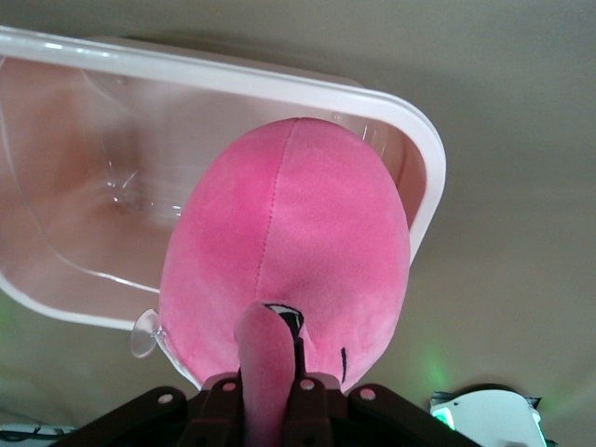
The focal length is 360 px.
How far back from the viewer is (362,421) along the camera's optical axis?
4.08 inches

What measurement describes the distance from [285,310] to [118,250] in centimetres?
29.8

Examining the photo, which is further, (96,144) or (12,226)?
(96,144)

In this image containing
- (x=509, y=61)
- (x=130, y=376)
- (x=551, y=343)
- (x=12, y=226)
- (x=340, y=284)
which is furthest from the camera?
(x=130, y=376)

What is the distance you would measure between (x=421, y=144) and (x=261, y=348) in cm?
15.3

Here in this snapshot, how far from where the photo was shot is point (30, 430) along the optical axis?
0.756 meters

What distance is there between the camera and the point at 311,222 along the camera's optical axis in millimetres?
176

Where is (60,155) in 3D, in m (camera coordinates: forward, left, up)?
(0.332, 0.224, 0.064)

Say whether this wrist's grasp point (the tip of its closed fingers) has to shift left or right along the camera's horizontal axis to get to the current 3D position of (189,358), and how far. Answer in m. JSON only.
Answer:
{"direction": "left", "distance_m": 0.042}

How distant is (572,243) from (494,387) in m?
0.311

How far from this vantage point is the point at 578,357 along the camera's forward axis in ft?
1.804

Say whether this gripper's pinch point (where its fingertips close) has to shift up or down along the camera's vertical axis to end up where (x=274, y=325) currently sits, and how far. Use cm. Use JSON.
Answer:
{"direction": "up", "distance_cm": 2.5}

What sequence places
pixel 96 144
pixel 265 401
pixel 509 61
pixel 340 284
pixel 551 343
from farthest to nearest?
pixel 551 343 → pixel 96 144 → pixel 509 61 → pixel 340 284 → pixel 265 401

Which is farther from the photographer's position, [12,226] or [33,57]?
[12,226]

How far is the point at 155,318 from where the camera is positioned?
0.197 meters

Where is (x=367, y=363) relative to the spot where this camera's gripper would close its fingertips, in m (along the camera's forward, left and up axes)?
(0.018, -0.045, -0.011)

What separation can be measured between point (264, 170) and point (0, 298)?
0.560 m

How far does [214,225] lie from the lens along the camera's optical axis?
0.183 metres

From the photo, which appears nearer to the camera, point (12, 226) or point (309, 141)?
point (309, 141)

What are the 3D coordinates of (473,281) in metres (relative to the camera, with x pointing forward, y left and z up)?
(0.468, -0.226, -0.074)

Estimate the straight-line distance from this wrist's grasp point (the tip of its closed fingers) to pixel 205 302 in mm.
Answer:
42

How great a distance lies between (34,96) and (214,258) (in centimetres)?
23.9

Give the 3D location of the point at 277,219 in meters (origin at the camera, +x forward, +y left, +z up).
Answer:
(0.175, 0.011, 0.003)

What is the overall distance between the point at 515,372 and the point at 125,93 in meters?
0.674

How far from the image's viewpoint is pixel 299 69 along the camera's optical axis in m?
0.324

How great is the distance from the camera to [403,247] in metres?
0.203

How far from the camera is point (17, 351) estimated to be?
60.5 centimetres
